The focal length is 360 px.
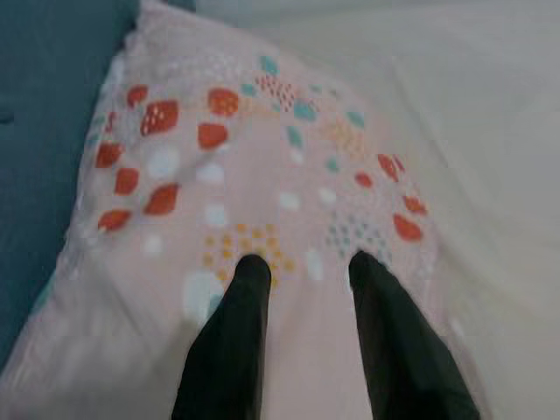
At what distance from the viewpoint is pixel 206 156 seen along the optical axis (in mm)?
267

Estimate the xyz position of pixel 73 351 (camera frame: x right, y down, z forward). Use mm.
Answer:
(-108, 73, 184)

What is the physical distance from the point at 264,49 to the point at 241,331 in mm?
372

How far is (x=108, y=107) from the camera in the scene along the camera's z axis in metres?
0.316

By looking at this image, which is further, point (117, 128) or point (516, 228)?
point (516, 228)

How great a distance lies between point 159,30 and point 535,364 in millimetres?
503

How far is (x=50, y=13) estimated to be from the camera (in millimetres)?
282

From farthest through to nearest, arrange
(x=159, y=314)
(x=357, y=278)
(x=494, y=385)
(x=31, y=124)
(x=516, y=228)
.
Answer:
1. (x=516, y=228)
2. (x=494, y=385)
3. (x=31, y=124)
4. (x=159, y=314)
5. (x=357, y=278)

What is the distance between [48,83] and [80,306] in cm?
17.8

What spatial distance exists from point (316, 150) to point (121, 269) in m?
0.182

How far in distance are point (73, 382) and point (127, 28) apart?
0.395 meters

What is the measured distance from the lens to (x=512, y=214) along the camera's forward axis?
43.7cm

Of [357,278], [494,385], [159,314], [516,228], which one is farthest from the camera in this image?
[516,228]

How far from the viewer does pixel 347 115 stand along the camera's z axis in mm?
373

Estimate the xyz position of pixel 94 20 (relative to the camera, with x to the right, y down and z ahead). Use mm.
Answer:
(-183, -186, 348)

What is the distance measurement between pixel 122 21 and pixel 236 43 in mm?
147

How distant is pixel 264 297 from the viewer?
3.49 inches

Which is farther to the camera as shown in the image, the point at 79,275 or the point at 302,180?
the point at 302,180

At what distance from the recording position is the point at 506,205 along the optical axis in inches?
17.56

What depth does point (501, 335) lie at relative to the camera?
352mm

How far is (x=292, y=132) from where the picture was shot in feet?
1.024

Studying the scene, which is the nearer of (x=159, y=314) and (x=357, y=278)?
(x=357, y=278)

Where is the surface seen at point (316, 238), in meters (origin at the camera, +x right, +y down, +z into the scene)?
(0.024, 0.020, 0.248)
